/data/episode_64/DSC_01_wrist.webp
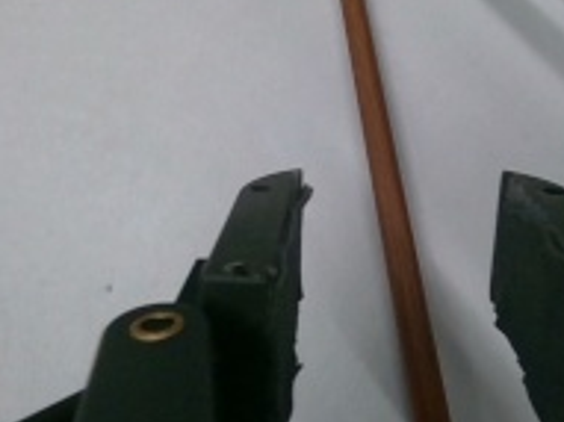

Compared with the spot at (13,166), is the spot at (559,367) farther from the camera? no
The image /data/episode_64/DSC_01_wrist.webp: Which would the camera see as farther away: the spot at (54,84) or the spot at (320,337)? spot at (54,84)
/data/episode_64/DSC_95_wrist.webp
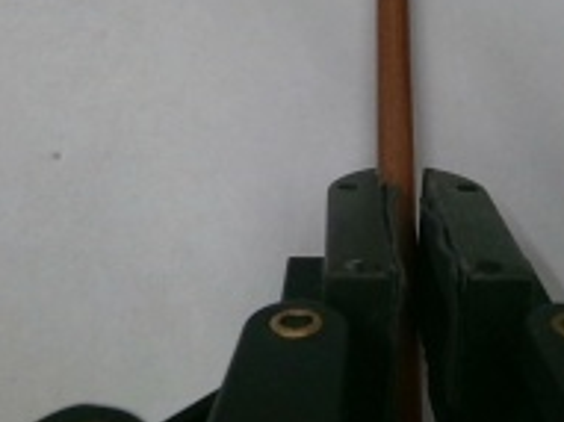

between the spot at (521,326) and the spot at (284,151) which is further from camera spot at (284,151)
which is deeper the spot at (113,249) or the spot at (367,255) spot at (113,249)
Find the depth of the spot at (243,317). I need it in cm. 11.0
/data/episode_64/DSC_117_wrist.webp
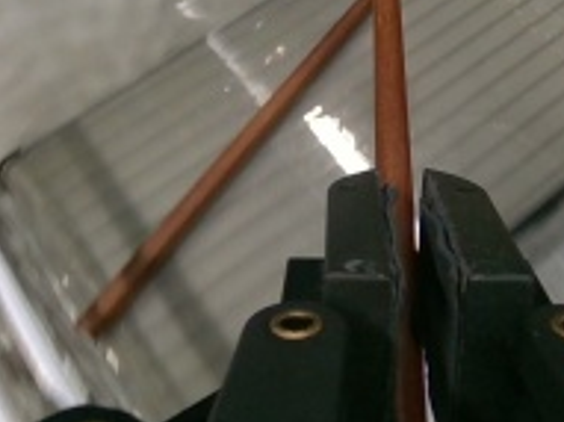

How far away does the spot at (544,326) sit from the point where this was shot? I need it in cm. 6.7
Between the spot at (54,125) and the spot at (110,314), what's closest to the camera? spot at (110,314)
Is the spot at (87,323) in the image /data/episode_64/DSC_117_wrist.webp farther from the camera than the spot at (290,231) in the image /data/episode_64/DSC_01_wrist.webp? yes
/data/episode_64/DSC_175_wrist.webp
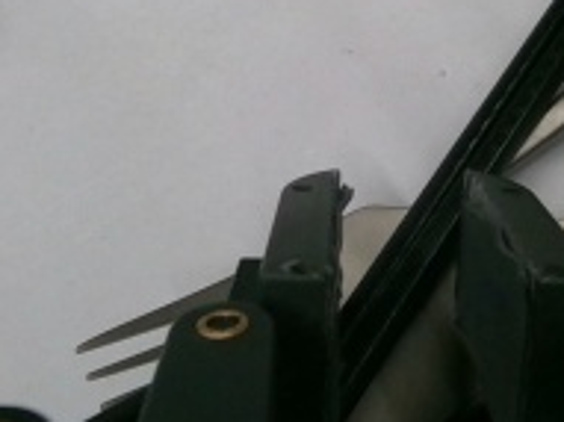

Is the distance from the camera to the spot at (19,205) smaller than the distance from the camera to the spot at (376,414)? no
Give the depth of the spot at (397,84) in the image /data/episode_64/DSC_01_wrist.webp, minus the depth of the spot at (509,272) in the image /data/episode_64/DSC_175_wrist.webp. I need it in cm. 7.6
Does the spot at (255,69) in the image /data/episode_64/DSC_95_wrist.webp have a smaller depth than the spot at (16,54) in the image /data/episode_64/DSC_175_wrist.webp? yes
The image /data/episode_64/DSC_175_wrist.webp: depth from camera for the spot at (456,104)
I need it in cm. 12.9
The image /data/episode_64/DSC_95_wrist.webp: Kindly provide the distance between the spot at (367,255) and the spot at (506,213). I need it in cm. 4.9
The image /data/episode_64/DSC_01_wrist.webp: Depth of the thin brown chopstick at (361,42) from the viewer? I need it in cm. 14.7
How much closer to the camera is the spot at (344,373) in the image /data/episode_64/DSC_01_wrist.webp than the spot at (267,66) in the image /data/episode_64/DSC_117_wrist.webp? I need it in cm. 12.3
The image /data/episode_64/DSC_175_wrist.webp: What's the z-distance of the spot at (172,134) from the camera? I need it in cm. 14.5
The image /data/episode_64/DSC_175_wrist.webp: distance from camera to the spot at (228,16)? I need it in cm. 15.5
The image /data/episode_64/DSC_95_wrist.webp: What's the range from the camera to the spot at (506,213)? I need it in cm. 11.4
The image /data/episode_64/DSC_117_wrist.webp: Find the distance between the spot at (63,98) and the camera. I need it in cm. 24.1
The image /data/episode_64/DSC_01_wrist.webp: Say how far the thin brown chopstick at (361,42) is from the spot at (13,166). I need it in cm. 8.5
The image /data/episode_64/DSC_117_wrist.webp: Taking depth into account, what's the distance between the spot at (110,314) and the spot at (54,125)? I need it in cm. 7.9
